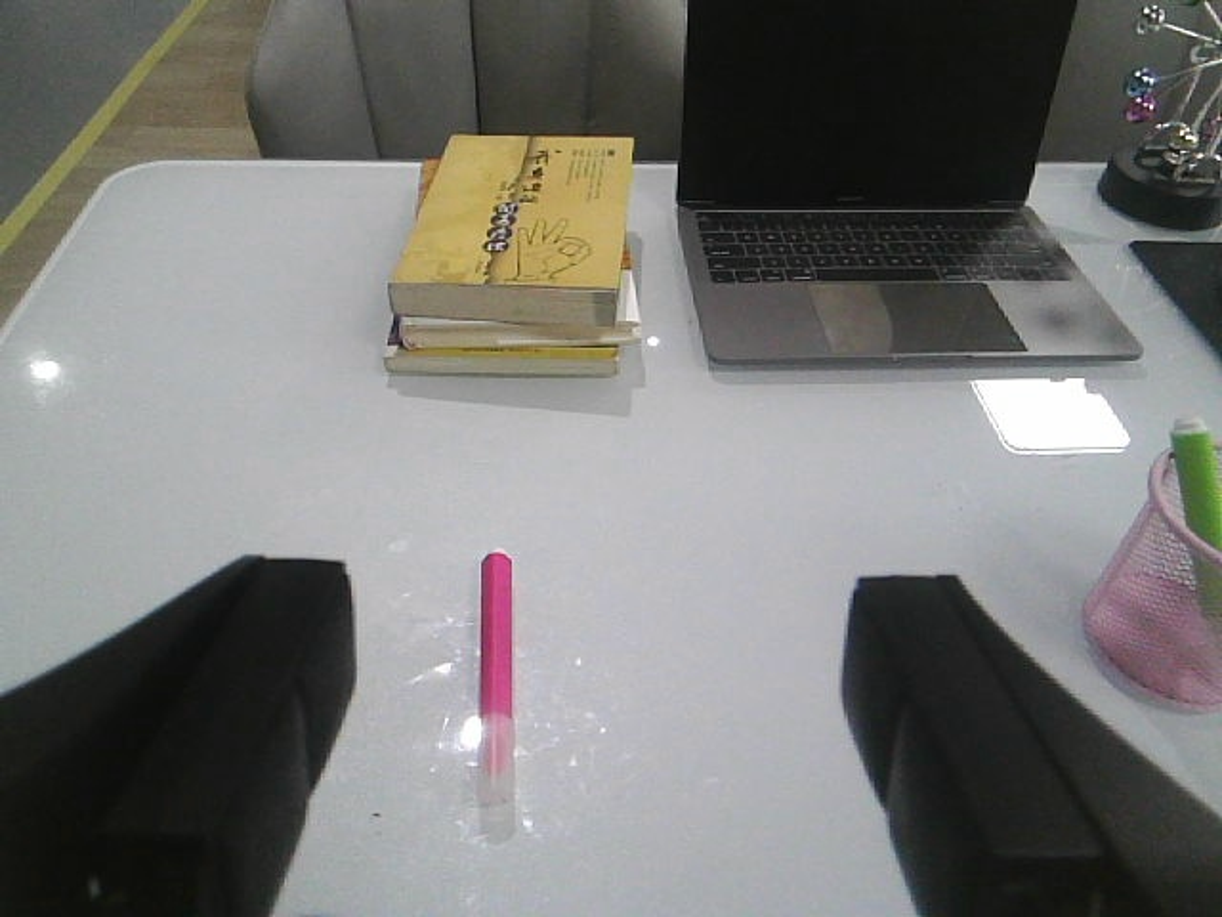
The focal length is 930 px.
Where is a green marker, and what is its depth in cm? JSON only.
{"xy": [1194, 449], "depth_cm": 42.8}
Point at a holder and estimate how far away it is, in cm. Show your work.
Location: (1152, 616)
Edge pixels: (1153, 463), (1153, 692)
Size in pixels = 692 - 463 = 229 px
Actual size ≈ 11.3 cm
Distance from the camera = focal length × actual size / size in pixels = 930 × 11.3 / 229 = 45.9 cm
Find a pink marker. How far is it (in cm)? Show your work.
Location: (499, 568)
Edge pixels: (497, 553), (497, 803)
Size in pixels = 803 - 553 = 250 px
Actual size ≈ 12.3 cm
Distance from the camera = focal length × actual size / size in pixels = 930 × 12.3 / 250 = 45.8 cm
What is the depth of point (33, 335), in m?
0.630
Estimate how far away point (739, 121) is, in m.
0.748
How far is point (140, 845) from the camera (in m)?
0.068
